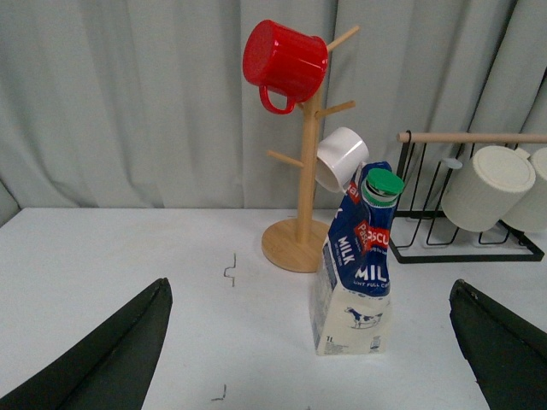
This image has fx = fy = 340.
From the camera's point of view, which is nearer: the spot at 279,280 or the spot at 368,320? The spot at 368,320.
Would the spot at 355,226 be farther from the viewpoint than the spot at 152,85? No.
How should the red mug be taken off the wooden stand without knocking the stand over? Lift it gently off its peg
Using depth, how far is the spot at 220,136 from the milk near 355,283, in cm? 32.9 cm.
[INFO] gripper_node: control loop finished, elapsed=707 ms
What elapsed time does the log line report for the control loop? 707 ms
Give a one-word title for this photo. Kitchenware
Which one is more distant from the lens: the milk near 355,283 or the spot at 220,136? The spot at 220,136.
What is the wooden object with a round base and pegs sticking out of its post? A mug tree
